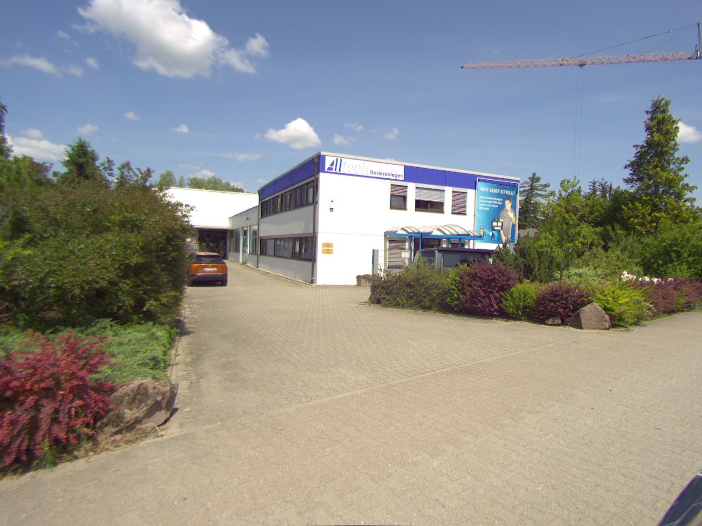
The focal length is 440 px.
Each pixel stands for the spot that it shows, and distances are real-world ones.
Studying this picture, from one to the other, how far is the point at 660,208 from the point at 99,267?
74.3 ft

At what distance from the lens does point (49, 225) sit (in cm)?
590

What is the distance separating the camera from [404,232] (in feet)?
72.8

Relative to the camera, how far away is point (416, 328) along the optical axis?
8.81 m

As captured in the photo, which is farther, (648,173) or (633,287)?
(648,173)

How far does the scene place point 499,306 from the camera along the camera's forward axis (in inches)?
416

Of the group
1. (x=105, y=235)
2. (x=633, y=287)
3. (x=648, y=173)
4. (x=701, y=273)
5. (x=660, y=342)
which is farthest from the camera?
(x=648, y=173)

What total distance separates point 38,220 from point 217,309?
601 cm

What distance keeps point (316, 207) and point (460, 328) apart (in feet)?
46.6

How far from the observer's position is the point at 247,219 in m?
41.0

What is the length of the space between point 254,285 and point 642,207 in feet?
60.6

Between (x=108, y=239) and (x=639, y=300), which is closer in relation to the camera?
(x=108, y=239)

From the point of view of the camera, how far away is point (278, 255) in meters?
30.2

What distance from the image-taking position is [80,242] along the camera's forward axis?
5903mm

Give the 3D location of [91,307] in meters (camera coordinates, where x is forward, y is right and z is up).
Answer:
(5.95, -3.49, -0.57)

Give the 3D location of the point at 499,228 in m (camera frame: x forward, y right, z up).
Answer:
(26.04, 8.99, 2.02)

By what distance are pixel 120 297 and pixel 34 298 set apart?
1.02 m

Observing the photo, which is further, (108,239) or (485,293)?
(485,293)

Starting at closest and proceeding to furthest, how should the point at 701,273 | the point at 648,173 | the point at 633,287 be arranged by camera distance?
the point at 633,287 → the point at 701,273 → the point at 648,173

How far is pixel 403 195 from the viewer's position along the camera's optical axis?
24182 millimetres

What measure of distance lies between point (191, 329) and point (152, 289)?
188 centimetres

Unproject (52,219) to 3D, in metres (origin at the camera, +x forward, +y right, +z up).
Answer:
(6.23, -4.20, 0.59)

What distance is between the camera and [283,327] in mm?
8853
